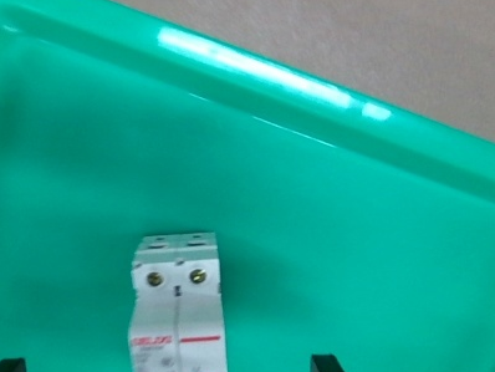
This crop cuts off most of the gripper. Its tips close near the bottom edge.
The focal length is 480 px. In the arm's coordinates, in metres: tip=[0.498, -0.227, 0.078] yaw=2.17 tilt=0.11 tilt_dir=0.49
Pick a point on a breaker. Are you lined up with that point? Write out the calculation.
Breaker: pixel (179, 330)
Where the gripper would land: (172, 337)
Gap right in the image ≈ 0.003 m
Gap up in the image ≈ 0.002 m
Image right, in the arm's axes = (cos(yaw), sin(yaw)) = (cos(2.17), sin(2.17)) = (-0.564, 0.826)
Image up, in the arm's axes = (-sin(yaw), cos(yaw)) = (-0.826, -0.564)
Move = gap right × image right + gap up × image up = 0.003 × (-0.564, 0.826) + 0.002 × (-0.826, -0.564) = (-0.003, 0.001) m
Target = tip + move = (0.498, -0.227) + (-0.003, 0.001) = (0.495, -0.226) m
Length of the move = √((-0.003)² + 0.001²) = 0.003 m
Lined up (within 0.02 m)? 0.003 < 0.02, so yes
